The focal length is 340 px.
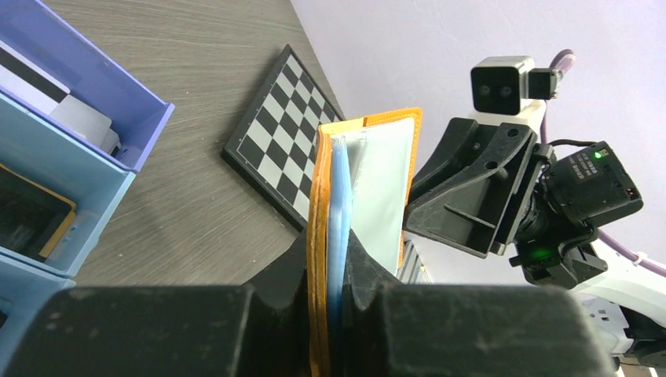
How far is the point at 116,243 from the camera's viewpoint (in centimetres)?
27.2

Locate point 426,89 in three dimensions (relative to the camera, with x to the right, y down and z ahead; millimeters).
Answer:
(199, -212, 717)

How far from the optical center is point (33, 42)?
0.771 ft

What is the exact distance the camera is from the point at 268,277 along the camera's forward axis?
3.41 inches

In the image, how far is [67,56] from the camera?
243 mm

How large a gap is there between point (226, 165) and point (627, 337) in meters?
0.554

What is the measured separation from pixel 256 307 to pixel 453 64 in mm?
743

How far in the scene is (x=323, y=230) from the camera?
9.1 cm

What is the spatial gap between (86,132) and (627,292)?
552mm

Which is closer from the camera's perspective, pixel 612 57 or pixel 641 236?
pixel 612 57

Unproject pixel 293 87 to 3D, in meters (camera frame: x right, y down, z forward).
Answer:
(-0.067, -0.171, 0.570)

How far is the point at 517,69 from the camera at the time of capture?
0.255 metres

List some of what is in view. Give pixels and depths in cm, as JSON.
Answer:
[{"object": "orange folding card holder", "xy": [318, 236], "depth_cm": 9.1}]

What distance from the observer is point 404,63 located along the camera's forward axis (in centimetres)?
71.7

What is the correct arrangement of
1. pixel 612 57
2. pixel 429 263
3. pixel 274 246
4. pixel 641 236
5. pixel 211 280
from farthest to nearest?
pixel 429 263 → pixel 641 236 → pixel 612 57 → pixel 274 246 → pixel 211 280

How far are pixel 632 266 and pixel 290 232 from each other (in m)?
0.401

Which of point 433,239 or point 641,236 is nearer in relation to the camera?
point 433,239

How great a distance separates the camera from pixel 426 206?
8.20 inches
